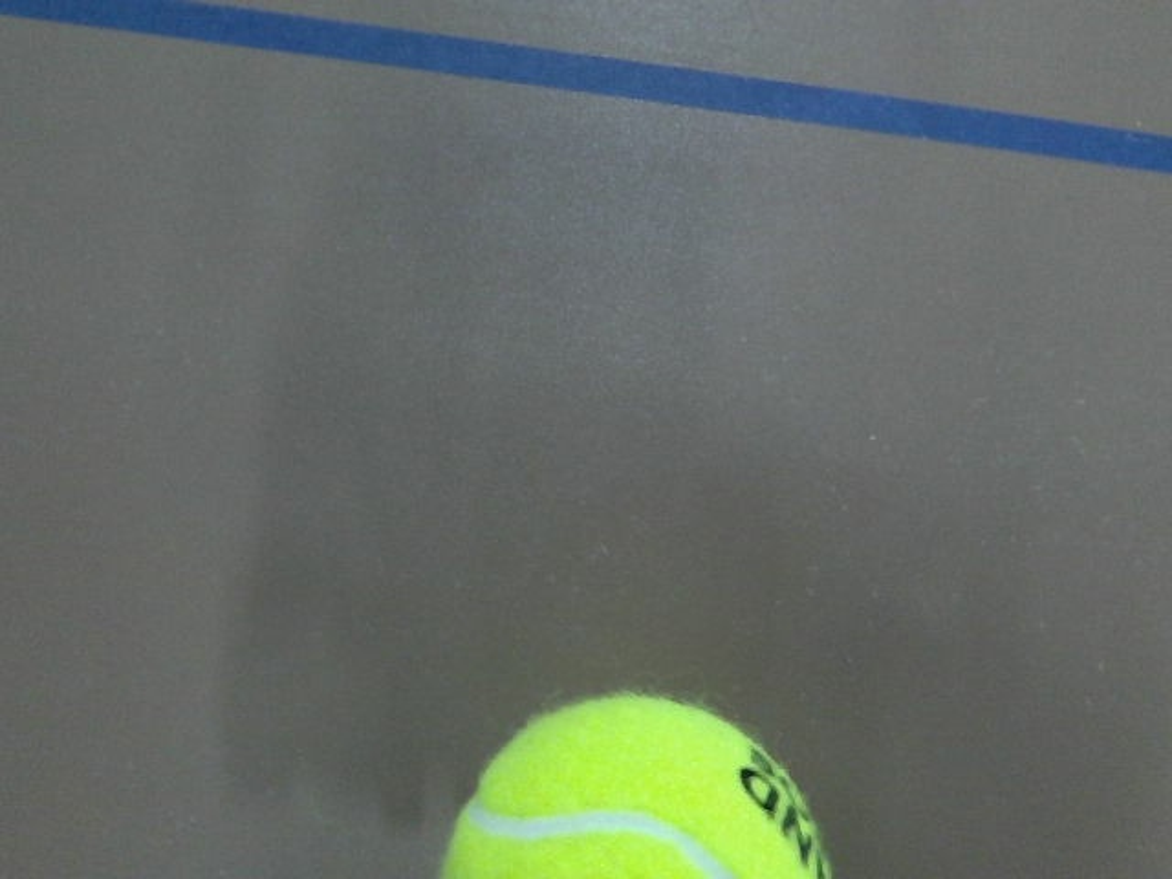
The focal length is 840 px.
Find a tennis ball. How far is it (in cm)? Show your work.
Position in the image: (625, 786)
Endpoints: (478, 786), (795, 786)
Size in the image = 795 − 478 = 317 px
Actual size ≈ 5.6 cm
Depth = focal length × actual size / size in the image = 840 × 5.6 / 317 = 14.8 cm
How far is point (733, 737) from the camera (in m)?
0.147
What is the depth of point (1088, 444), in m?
0.205
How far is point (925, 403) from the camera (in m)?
0.205
